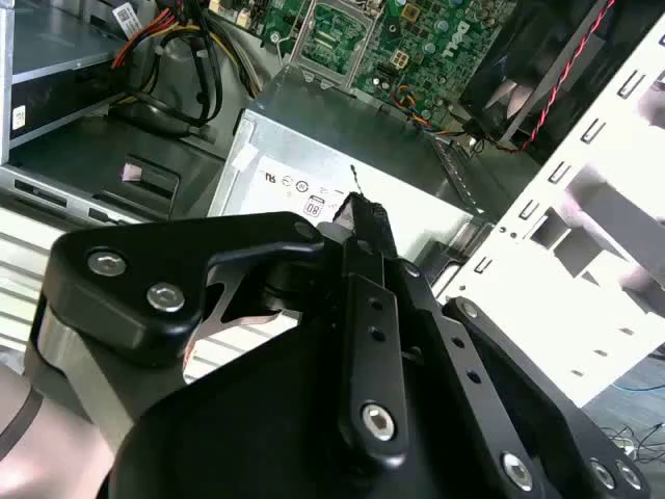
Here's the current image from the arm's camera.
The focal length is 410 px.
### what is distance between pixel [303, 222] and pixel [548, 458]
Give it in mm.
81 mm.

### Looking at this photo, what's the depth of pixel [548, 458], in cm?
8.3 cm.

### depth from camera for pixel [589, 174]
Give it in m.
0.366 m.

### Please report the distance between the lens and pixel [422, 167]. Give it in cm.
25.8 cm.

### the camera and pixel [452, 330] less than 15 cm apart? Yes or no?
Yes.

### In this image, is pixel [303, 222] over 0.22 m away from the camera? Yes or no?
No.

